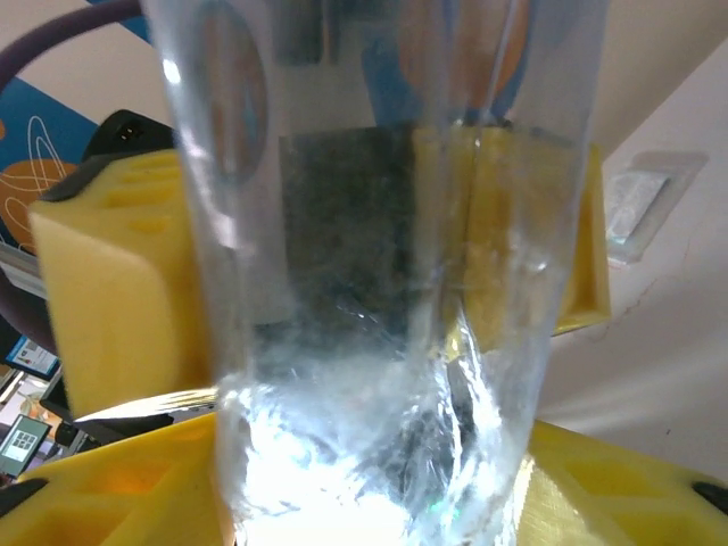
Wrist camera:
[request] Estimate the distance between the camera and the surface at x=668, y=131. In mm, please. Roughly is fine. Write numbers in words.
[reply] Five hundred six millimetres.
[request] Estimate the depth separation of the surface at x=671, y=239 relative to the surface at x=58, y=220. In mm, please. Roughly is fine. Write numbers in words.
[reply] Three hundred seventy-four millimetres.
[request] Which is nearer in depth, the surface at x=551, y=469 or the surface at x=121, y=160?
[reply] The surface at x=551, y=469.
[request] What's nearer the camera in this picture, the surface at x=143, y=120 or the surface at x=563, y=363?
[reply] The surface at x=143, y=120.
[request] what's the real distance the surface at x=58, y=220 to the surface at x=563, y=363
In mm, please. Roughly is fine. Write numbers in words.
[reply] Four hundred ninety-three millimetres.
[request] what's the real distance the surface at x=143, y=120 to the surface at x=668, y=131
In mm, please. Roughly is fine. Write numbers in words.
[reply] Five hundred fifty-four millimetres.
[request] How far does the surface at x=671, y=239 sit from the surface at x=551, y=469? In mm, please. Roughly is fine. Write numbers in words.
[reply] Four hundred sixty-three millimetres.
